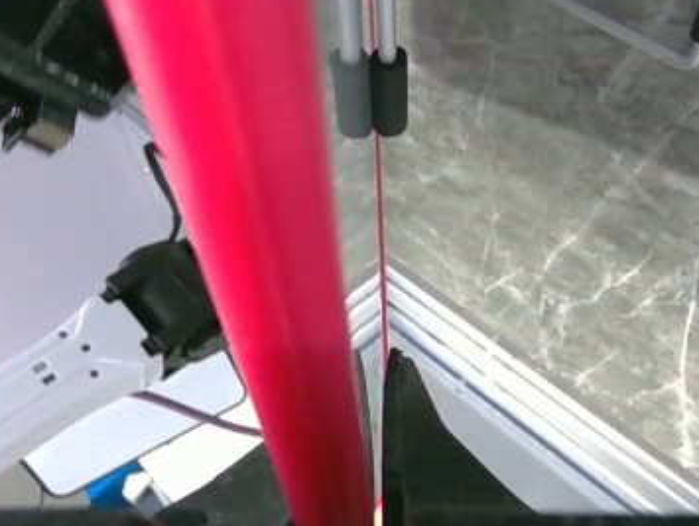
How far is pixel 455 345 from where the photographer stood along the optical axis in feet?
1.710

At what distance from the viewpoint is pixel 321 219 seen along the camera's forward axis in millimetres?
51

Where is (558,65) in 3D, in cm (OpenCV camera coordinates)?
(8.2, -7.7, 30.0)

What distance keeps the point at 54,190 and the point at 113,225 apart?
0.293ft

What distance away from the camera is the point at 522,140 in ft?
1.124

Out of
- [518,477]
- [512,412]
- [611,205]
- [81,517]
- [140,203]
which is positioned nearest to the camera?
[81,517]

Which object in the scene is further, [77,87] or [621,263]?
[621,263]

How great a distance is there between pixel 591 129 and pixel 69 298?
0.729 m

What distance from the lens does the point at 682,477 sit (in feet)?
1.305

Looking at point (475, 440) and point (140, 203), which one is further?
point (140, 203)

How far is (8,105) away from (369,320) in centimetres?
40.9

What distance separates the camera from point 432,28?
13.69 inches

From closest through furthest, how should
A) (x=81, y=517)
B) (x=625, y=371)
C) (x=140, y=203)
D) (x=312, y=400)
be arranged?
(x=81, y=517)
(x=312, y=400)
(x=625, y=371)
(x=140, y=203)

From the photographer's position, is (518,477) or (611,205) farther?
(518,477)

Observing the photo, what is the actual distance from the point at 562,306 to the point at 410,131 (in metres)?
0.122

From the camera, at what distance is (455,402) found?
57.7cm

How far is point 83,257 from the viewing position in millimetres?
883

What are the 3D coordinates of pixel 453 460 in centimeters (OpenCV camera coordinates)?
(1.3, 2.4, 9.2)

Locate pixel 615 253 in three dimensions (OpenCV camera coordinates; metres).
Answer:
(0.119, -0.004, 0.338)

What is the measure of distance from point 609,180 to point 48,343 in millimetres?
381

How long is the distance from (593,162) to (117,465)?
0.925 m

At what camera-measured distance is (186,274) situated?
56.4cm

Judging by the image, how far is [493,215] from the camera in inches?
15.59
